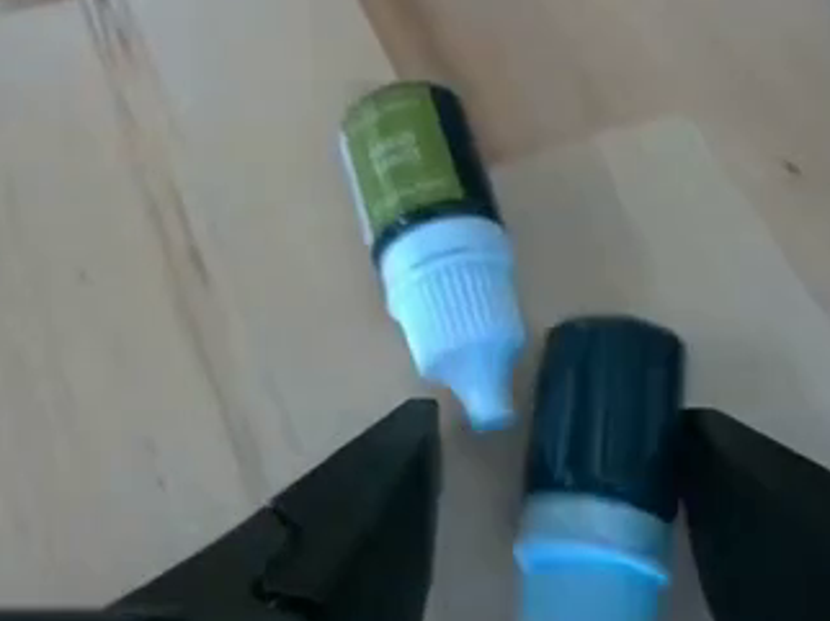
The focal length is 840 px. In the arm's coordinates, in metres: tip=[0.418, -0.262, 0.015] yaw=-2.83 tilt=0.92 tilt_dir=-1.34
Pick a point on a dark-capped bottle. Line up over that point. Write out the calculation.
Dark-capped bottle: pixel (599, 506)
Where the gripper would land: (575, 448)
Offset right in the image ~ 0.000 m
Offset up in the image ~ -0.012 m
Image right, in the arm's axes = (cos(yaw), sin(yaw)) = (cos(-2.83), sin(-2.83)) = (-0.952, -0.307)
Image up, in the arm's axes = (-sin(yaw), cos(yaw)) = (0.307, -0.952)
Move = offset right * image right + offset up * image up = 0.000 * (-0.952, -0.307) + (-0.012) * (0.307, -0.952) = (-0.004, 0.011) m
Target = tip + move = (0.418, -0.262) + (-0.004, 0.011) = (0.414, -0.251) m
Distance to move = sqrt((-0.004)**2 + 0.011**2) = 0.012 m
Lined up before the move (within 0.02 m)? 0.012 < 0.02, so yes
